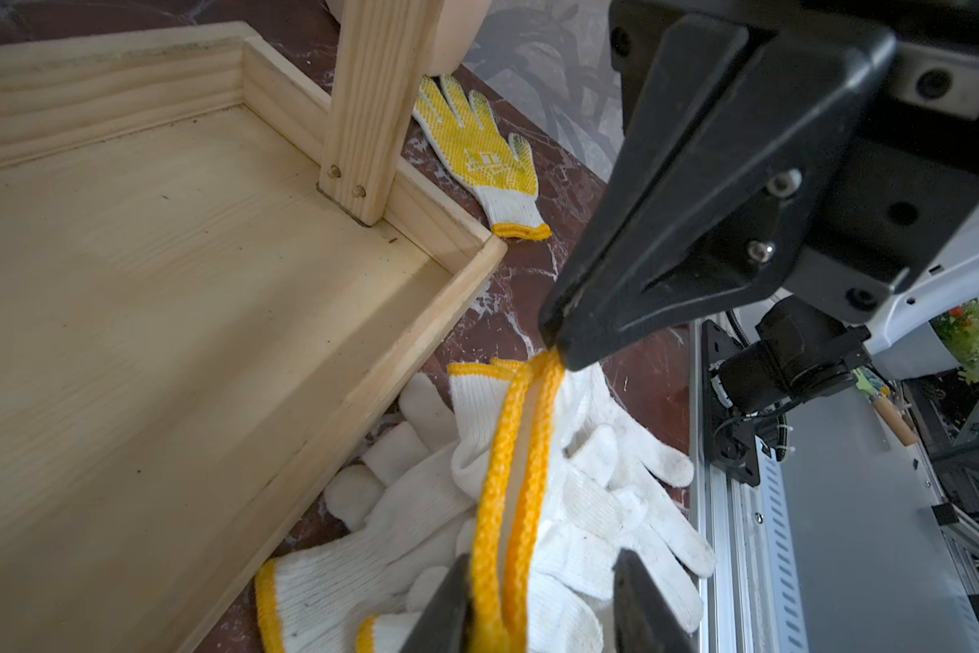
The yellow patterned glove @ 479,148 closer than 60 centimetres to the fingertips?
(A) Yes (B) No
(A) Yes

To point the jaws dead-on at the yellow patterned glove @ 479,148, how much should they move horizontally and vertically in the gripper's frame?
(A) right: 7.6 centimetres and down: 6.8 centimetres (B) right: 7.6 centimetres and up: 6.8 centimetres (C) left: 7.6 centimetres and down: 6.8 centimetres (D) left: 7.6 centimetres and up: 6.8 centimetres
(D) left: 7.6 centimetres and up: 6.8 centimetres

